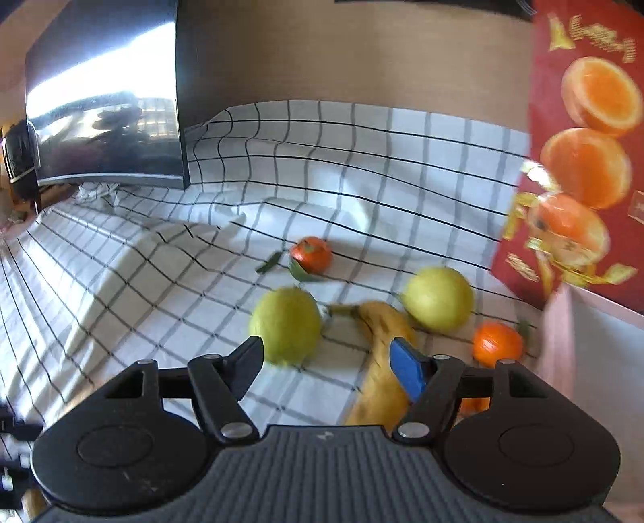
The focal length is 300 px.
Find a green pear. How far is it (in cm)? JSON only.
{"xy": [286, 324], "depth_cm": 21.4}
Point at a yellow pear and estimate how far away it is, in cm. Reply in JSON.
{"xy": [439, 300], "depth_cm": 23.0}
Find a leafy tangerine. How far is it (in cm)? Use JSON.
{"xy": [312, 254], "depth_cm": 31.2}
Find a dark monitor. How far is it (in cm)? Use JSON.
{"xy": [105, 105], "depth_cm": 30.7}
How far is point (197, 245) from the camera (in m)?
0.358
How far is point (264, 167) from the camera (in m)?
0.377
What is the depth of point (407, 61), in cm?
27.1
